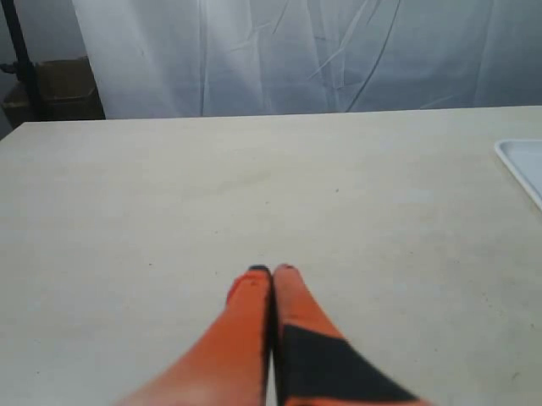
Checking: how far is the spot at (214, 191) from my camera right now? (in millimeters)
About 497 mm.
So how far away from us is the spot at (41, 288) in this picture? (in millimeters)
Somewhere near 374 mm.
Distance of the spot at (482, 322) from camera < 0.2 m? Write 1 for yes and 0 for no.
0
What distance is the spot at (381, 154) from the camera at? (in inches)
Depth: 21.8 in.
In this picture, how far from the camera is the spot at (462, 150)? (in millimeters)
Its depth is about 555 mm.
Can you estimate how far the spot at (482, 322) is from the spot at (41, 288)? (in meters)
Looks like 0.368 m.
